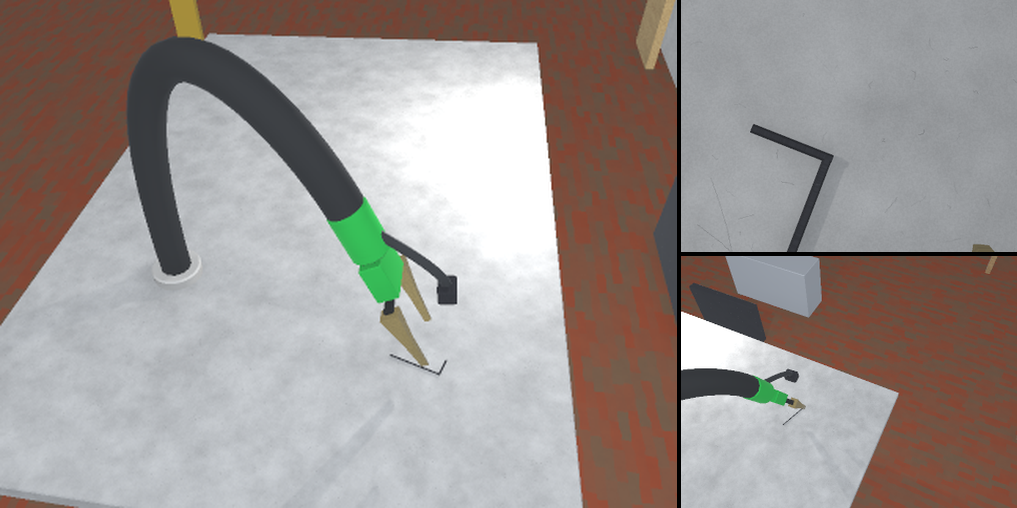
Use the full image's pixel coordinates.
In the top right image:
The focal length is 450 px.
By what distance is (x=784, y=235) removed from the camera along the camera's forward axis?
0.518 feet

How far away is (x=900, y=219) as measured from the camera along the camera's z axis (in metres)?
0.16

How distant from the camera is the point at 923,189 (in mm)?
166

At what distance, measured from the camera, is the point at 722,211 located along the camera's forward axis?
15.5 cm

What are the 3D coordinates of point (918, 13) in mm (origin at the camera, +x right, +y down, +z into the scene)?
(26, -42, 169)

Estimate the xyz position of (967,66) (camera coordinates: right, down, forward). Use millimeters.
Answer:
(44, -22, 171)

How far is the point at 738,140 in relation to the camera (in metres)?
0.16

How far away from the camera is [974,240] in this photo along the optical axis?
16.7 cm

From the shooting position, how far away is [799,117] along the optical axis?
0.16 m

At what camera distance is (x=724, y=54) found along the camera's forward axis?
0.16 m
